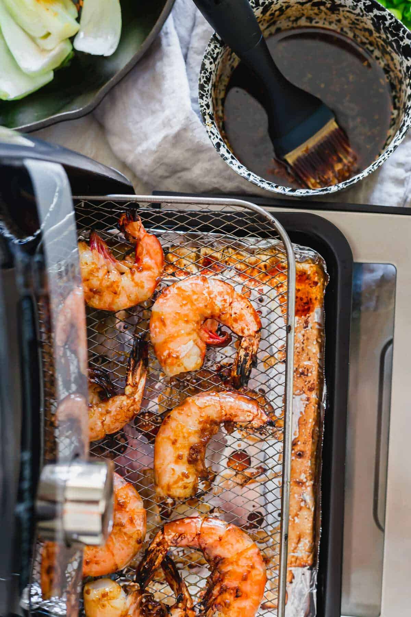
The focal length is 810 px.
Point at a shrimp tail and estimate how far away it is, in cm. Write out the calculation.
Position in the image: (138, 364)
Edges: (135, 397), (140, 337)
Size in pixels = sqrt((140 - 135)**2 + (397 - 337)**2) = 60 px
Real size ~ 3.9 cm
Depth = focal length * real size / size in pixels = 810 * 3.9 / 60 = 52.6 cm
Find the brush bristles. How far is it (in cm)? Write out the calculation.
Position in the image: (324, 159)
Edges: (295, 175), (349, 144)
Size in pixels = sqrt((349 - 295)**2 + (175 - 144)**2) = 62 px
Real size ~ 4.4 cm
Depth = focal length * real size / size in pixels = 810 * 4.4 / 62 = 57.5 cm
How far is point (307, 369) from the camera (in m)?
0.56
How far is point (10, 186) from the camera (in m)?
0.42
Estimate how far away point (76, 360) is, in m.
0.43
